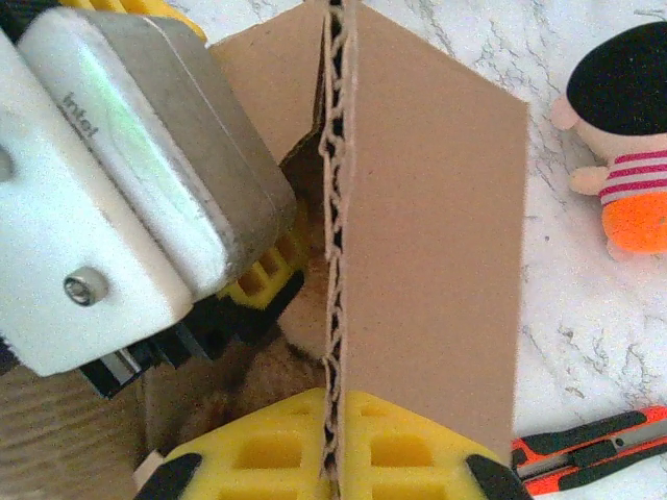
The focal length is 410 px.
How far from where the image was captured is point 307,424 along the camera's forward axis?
0.244ft

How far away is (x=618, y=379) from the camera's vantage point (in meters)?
0.326

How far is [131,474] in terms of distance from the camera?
0.205m

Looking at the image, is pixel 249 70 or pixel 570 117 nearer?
pixel 249 70

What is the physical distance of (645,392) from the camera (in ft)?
1.056

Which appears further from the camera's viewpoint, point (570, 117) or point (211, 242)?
point (570, 117)

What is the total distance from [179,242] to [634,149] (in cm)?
34.8

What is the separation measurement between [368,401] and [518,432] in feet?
0.992

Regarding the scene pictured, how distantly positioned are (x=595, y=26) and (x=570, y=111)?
0.411 feet

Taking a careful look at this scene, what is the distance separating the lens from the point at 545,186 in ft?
1.202

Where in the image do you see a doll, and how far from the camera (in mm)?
(625, 156), 312 mm

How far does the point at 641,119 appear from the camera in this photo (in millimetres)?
298

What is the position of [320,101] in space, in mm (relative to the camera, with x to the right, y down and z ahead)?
(-3, -41, 111)

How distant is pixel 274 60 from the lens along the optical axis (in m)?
0.120

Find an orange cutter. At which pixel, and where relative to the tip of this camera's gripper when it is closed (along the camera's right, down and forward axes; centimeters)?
(589, 438), offset (19.3, 10.4, 21.4)

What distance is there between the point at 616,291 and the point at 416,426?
1.140ft

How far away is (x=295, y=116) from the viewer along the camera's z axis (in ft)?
0.374

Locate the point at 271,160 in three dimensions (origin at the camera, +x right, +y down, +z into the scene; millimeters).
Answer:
(-18, -26, 117)

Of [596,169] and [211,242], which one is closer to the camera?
[211,242]
